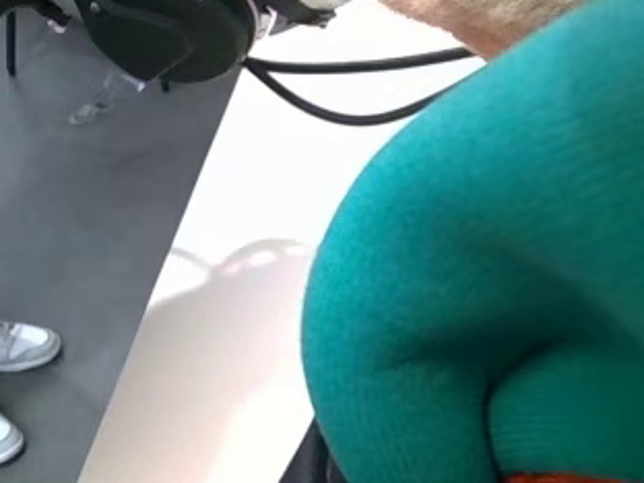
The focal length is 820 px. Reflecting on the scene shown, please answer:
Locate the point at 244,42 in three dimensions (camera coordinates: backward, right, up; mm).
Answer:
(-300, -27, 71)

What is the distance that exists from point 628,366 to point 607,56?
0.022 meters

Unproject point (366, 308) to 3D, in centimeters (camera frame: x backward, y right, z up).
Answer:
(-6.0, 0.3, -0.5)

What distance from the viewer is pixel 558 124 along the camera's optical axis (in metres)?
0.053

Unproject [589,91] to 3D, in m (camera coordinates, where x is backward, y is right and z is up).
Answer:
(-0.053, 0.017, 0.010)

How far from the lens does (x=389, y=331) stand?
6.0cm

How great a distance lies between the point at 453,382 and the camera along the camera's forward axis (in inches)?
2.40

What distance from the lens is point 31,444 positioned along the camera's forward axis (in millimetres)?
1066

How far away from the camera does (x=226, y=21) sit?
0.291 metres

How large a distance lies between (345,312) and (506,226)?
0.045ft

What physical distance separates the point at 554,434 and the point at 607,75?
28 millimetres

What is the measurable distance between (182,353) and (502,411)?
32.7cm

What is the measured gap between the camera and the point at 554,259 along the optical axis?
0.055m

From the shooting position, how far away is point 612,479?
0.062 m

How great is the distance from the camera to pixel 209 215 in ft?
1.500

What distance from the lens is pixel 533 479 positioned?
65 mm
